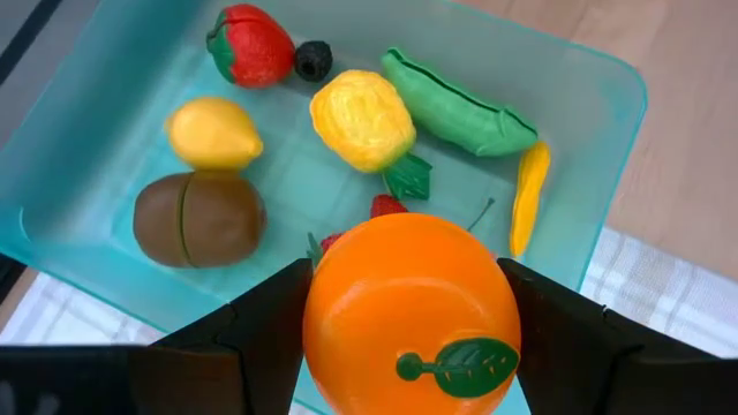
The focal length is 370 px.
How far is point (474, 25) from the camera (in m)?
0.24
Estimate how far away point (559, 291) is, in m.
0.08
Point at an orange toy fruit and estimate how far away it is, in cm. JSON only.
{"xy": [409, 314], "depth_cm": 6.9}
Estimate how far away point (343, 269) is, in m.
0.08
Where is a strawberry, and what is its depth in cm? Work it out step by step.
Location: (250, 46)
Opposite edges: (223, 75), (276, 22)
Apparent span = √((276 − 223)² + (75 − 22)²) = 75 px
True span ≈ 4.3 cm
Depth = focal length × true span ÷ apparent span = 370 × 4.3 ÷ 75 = 21.2 cm
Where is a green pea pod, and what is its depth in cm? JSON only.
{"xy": [460, 103], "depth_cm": 20.0}
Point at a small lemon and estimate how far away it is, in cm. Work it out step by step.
Location: (212, 131)
Opposite edges: (168, 133), (256, 133)
Apparent span = 256 − 168 = 88 px
True span ≈ 4.3 cm
Depth = focal length × true span ÷ apparent span = 370 × 4.3 ÷ 88 = 18.1 cm
